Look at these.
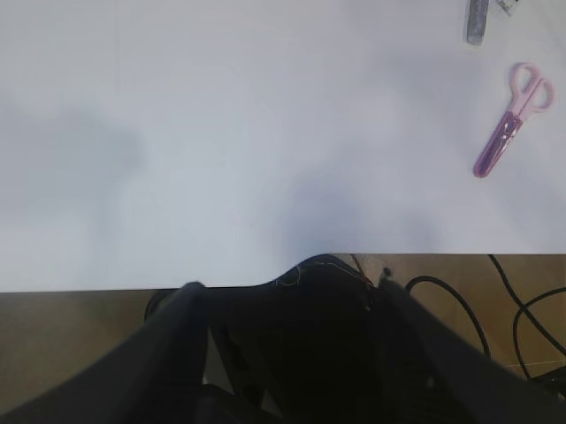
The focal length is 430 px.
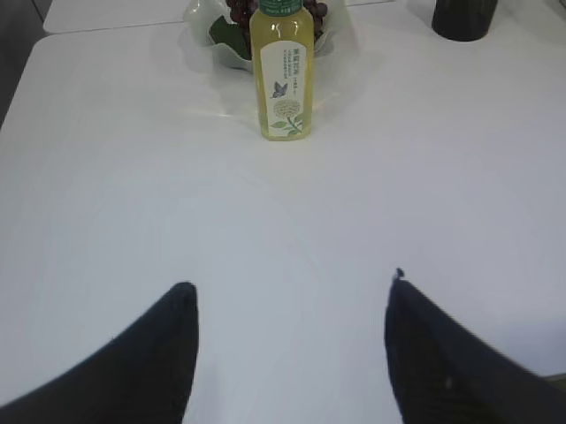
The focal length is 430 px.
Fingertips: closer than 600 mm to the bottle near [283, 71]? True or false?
True
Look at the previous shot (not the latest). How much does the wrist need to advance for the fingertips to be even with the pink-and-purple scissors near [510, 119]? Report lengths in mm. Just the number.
308
